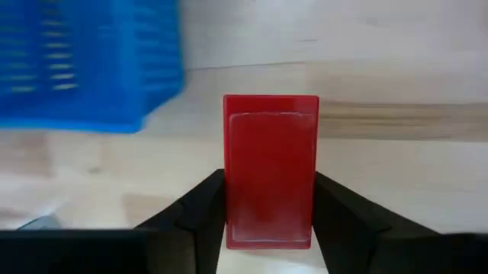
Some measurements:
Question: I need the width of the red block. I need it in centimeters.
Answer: 3.2 centimeters

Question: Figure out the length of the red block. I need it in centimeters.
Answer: 5.7 centimeters

